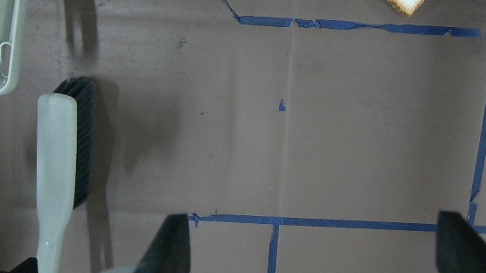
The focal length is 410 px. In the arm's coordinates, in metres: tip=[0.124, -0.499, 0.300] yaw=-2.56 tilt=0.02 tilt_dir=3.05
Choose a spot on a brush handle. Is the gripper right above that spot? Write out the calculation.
Brush handle: at (57, 108)
Spot straight below the gripper: (288, 93)
Offset right in the image ≈ -0.232 m
Offset up in the image ≈ 0.000 m
Image right, in the arm's axes = (cos(yaw), sin(yaw)) = (cos(-2.56), sin(-2.56)) = (-0.836, -0.549)
Image up, in the arm's axes = (-sin(yaw), cos(yaw)) = (0.549, -0.836)
Move = offset right * image right + offset up * image up = -0.232 * (-0.836, -0.549) + 0.000 * (0.549, -0.836) = (0.194, 0.127) m
Target = tip + move = (0.124, -0.499) + (0.194, 0.127) = (0.318, -0.372) m
Distance to move = sqrt(0.194^2 + 0.127^2) = 0.232 m
Lined up (within 0.02 m)? 0.232 >= 0.02, so no
